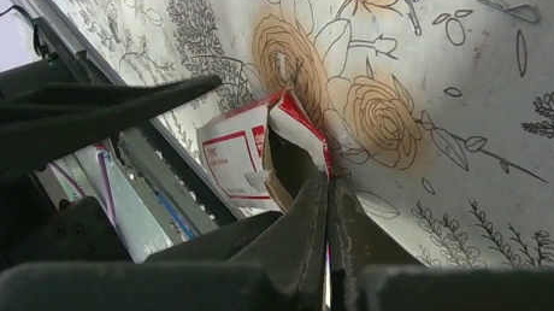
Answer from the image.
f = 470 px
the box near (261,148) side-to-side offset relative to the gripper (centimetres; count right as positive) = -2.1
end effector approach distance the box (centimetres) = 0.8
